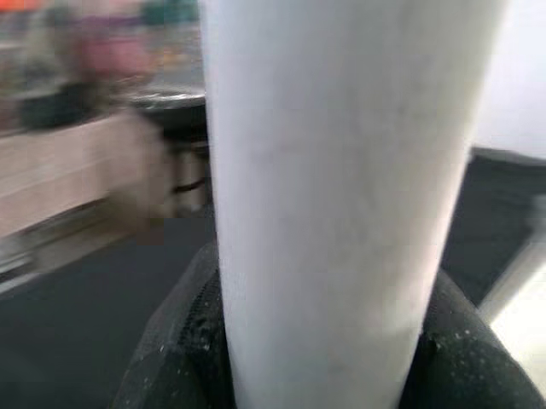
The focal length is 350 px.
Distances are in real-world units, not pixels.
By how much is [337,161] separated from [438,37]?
20mm

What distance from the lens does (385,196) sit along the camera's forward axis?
2.07 inches

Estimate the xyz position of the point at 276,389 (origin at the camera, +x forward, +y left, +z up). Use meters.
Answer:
(0.058, -0.001, -0.032)

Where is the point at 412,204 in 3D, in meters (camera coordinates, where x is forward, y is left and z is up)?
(0.054, -0.022, -0.001)

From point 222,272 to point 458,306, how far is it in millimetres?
43

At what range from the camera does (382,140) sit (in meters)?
0.049

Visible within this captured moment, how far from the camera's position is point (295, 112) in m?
0.048

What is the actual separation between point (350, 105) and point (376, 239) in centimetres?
2.1

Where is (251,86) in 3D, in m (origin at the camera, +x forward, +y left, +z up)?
(0.049, 0.003, 0.016)

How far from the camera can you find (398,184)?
0.171 feet

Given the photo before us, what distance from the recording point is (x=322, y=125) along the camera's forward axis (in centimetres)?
4.9

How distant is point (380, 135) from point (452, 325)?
1.44 inches

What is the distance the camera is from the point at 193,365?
57 millimetres

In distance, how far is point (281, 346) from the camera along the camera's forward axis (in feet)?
0.180

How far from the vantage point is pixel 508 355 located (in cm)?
5.7

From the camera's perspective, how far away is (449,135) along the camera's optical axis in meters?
0.051
